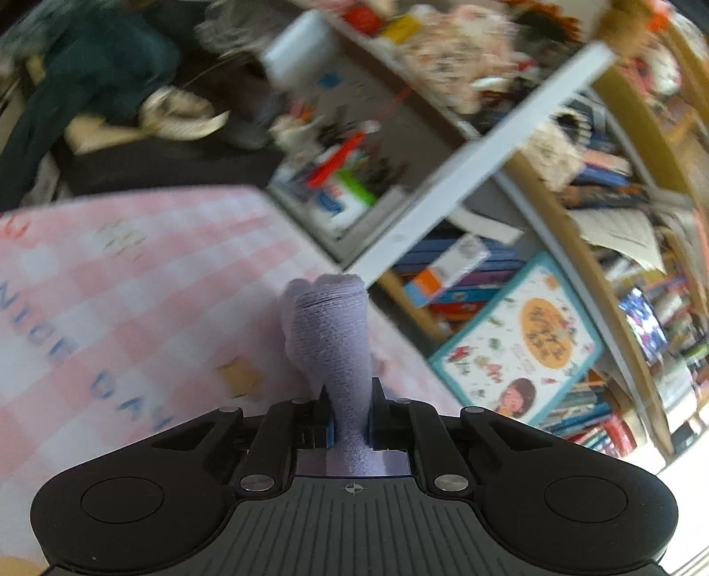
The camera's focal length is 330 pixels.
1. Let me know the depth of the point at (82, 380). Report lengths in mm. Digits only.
123
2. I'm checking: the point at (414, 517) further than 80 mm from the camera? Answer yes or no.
no
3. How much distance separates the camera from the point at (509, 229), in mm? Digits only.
483
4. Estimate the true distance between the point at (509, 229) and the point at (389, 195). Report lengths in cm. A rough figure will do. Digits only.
21
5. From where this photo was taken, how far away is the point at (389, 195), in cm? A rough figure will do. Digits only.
53
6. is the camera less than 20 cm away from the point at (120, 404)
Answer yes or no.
yes
